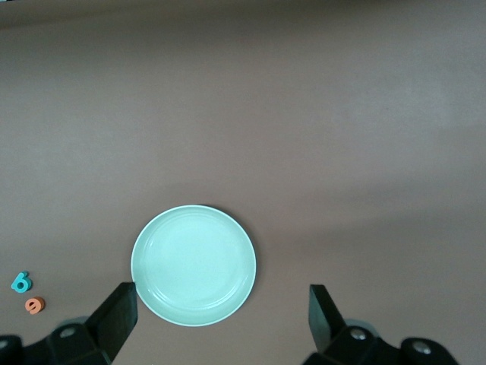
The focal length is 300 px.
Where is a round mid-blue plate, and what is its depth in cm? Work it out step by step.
Location: (194, 261)
Edge pixels: (131, 265), (255, 265)
Size in pixels = 255 − 131 = 124 px
Real size ≈ 19.8 cm
Distance = focal length × real size ÷ size in pixels = 300 × 19.8 ÷ 124 = 47.9 cm
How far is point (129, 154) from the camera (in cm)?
47.8
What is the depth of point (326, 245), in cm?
49.5
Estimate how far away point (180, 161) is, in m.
0.480
